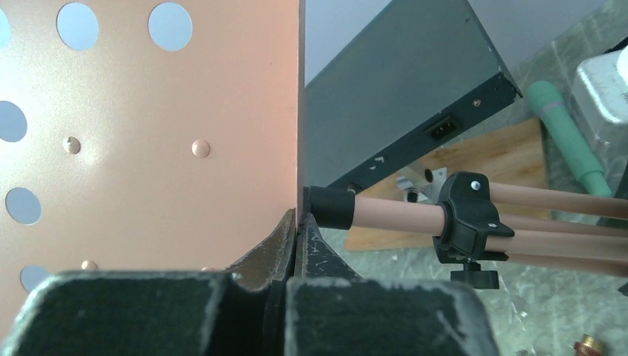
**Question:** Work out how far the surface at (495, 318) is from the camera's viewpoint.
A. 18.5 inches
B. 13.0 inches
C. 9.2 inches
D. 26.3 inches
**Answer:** A. 18.5 inches

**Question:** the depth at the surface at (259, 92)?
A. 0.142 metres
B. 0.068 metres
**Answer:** A. 0.142 metres

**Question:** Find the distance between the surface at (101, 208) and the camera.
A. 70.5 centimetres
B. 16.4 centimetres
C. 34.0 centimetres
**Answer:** B. 16.4 centimetres

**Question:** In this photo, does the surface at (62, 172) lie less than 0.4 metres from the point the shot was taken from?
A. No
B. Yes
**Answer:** B. Yes

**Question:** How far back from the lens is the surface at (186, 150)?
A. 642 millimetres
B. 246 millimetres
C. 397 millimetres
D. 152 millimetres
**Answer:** D. 152 millimetres

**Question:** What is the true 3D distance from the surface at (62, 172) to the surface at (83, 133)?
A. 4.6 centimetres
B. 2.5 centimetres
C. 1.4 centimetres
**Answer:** B. 2.5 centimetres

